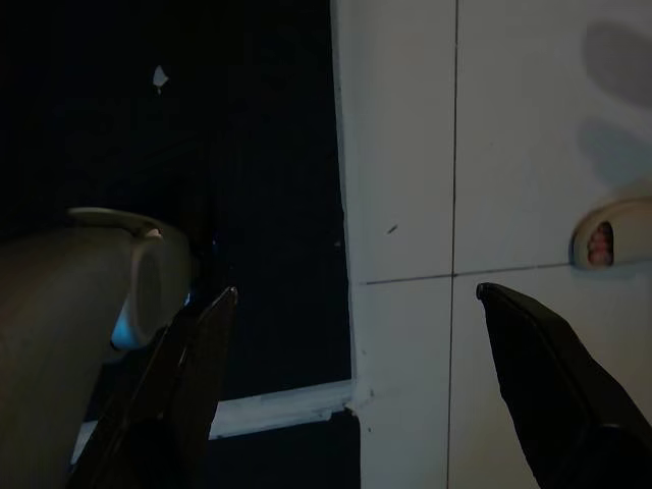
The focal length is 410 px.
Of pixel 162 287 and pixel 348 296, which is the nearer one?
pixel 162 287

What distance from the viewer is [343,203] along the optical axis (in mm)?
624

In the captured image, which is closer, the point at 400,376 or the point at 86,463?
the point at 86,463

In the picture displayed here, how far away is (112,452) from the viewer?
6.3 centimetres

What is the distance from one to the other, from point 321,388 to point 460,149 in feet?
1.464

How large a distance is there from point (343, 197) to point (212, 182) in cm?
19.2

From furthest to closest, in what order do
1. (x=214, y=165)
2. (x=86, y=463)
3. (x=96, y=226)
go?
1. (x=214, y=165)
2. (x=96, y=226)
3. (x=86, y=463)

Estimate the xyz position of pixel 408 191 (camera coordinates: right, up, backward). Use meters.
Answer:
(0.130, 0.074, -0.643)

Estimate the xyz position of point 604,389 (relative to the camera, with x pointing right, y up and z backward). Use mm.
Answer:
(49, -26, -72)

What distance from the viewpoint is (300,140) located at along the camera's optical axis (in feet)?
1.930

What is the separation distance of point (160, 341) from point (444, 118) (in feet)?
2.047

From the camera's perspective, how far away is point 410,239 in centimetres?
66.1

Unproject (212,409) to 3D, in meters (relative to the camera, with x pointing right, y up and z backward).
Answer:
(-0.025, -0.038, -0.092)

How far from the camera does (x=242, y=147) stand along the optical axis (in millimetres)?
576

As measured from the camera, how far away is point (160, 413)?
0.066m

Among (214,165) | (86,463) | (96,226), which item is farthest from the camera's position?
(214,165)

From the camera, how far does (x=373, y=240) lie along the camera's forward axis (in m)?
0.647

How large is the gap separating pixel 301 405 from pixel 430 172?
43.0cm

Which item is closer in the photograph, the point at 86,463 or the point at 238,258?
the point at 86,463

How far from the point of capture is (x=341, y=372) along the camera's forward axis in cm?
68.1

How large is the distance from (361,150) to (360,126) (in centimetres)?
3.4

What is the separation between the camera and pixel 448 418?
2.436 feet

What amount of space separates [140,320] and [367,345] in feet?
1.640
